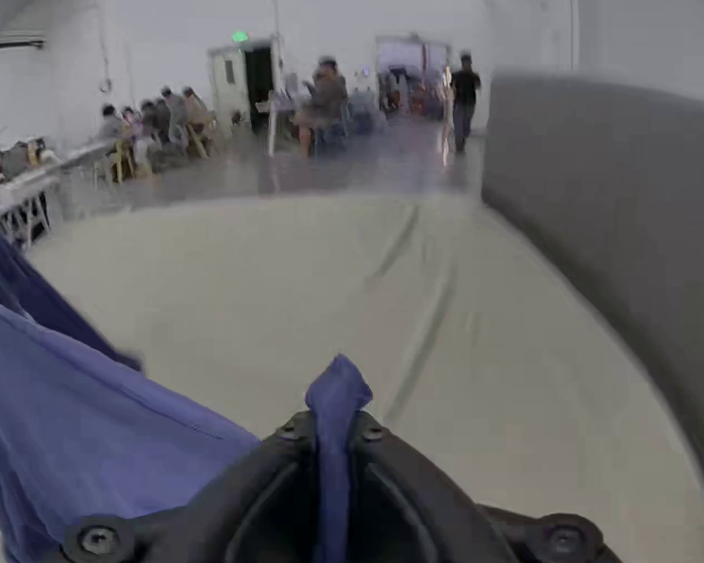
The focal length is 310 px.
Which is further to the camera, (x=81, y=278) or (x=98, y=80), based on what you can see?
(x=98, y=80)

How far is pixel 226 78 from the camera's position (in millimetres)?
5329

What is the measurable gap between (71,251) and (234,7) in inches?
262.40

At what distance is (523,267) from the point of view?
2.469 ft

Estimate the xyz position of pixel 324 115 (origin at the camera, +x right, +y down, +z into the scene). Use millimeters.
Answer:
(-318, -2093, 3621)

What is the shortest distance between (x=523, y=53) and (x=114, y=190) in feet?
28.204

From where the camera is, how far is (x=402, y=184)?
3.113 metres

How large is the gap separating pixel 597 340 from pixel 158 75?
25.877 ft

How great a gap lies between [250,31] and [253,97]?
1466 millimetres

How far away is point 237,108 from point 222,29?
1.838 m

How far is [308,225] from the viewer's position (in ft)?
3.154

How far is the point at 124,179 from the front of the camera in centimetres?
385.7

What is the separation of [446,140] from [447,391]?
20.583ft

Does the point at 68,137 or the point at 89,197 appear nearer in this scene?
the point at 89,197

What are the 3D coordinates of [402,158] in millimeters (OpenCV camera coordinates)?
(733, -1720, 4185)

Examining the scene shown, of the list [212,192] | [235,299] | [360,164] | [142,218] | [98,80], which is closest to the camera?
[235,299]

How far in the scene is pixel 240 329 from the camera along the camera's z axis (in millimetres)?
566

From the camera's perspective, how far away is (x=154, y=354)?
500 mm

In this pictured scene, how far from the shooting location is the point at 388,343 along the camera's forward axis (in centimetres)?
54.4

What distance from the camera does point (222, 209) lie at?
1112 mm

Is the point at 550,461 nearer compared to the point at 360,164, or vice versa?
the point at 550,461

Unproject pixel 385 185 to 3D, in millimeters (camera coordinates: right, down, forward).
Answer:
(339, -953, 3043)

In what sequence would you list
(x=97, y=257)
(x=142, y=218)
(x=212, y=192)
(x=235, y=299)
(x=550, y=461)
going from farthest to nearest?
(x=212, y=192), (x=142, y=218), (x=97, y=257), (x=235, y=299), (x=550, y=461)
